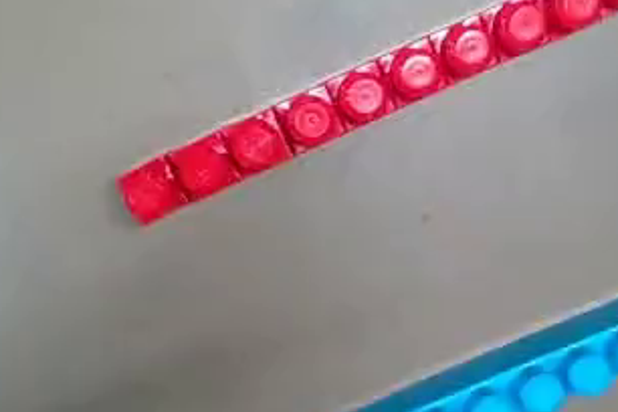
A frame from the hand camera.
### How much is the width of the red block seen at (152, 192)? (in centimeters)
3.0 cm

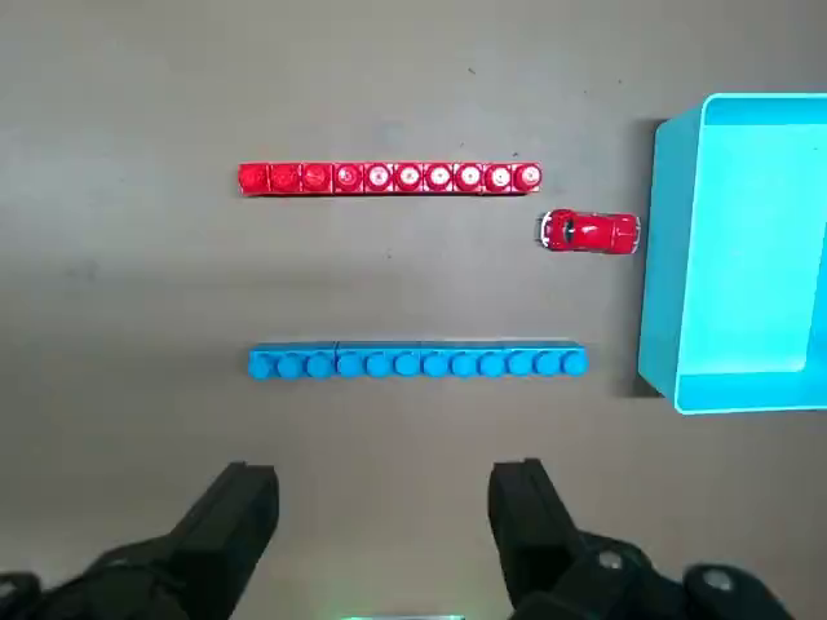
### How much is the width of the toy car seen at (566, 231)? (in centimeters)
4.1 cm

